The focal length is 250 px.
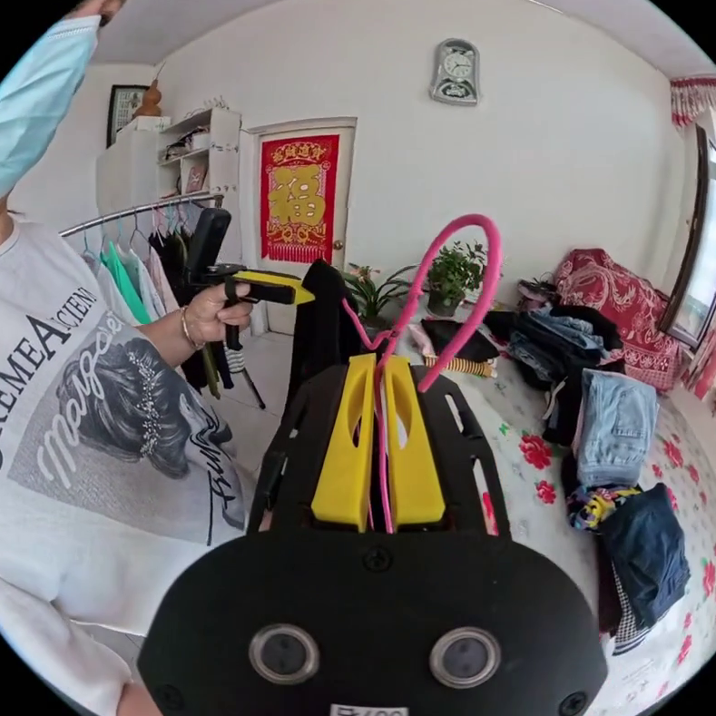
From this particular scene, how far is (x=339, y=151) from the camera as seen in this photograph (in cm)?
173.5

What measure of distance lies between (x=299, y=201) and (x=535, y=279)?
7.359ft

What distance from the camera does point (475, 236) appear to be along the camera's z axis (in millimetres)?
1569

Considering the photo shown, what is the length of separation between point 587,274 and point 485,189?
1005mm

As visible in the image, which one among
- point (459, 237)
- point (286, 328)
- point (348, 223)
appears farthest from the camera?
point (286, 328)

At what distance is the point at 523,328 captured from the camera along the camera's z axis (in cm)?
119.1

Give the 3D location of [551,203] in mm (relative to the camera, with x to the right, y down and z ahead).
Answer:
(1507, -1221, 1420)

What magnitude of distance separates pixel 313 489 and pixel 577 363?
4.054 feet

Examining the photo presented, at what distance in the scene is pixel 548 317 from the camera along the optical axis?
104.5cm

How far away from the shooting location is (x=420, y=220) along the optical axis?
1.840 m

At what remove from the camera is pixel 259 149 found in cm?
186.9

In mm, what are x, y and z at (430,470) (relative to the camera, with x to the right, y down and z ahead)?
(20, 32, 66)

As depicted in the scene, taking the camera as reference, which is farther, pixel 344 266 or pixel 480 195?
pixel 344 266

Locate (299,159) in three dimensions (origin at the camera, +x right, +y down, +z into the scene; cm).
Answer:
(-54.3, -180.8, 187.6)

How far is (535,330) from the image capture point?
1.099 meters

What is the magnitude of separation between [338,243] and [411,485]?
243.8 centimetres

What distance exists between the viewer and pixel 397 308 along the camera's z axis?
220.2cm

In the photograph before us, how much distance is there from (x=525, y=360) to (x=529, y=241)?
1.154 metres

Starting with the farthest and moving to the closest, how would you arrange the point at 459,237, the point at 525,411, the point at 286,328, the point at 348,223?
the point at 286,328 → the point at 348,223 → the point at 459,237 → the point at 525,411

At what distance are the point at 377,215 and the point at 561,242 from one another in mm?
1563

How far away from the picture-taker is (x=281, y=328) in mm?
3012

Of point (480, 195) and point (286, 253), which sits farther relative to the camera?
point (286, 253)
